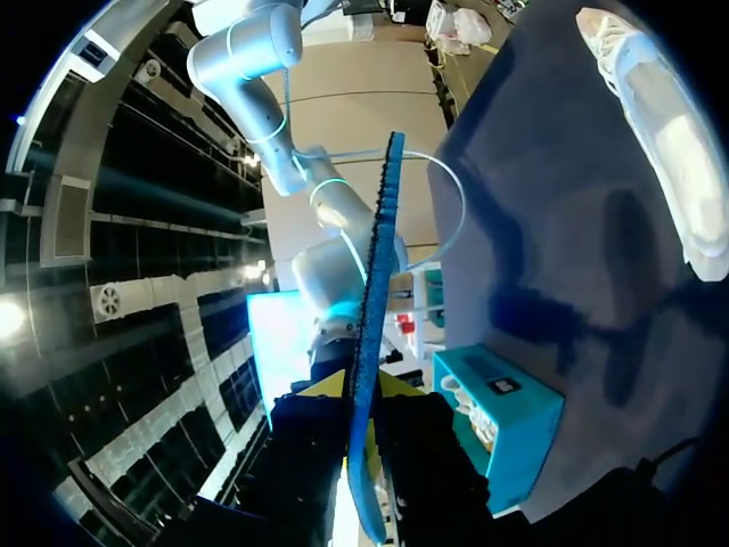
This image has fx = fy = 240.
I'd like the distance from the camera to the spot at (411, 149). (Unit: metres) Digits only. -> 2.0
Let me know the depth of the spot at (195, 144). (Unit: metres) Digits only. -> 3.8
From where the camera is, is the box located at (501, 422) the more distant one compared to the spot at (250, 409)? -> no
Can you estimate how far the spot at (158, 263) is from the spot at (352, 92) in metres? Digits only. -> 4.2
Checking: how far is the spot at (158, 263) from my camera right now in metres? Digits only. -> 3.2
How much distance lies between the spot at (411, 149) and the box located at (501, 422), point to point in metres? Digits only. -> 2.2
Tell me the distance from the viewpoint to the spot at (214, 374). (Unit: metres) Digits only. -> 4.4
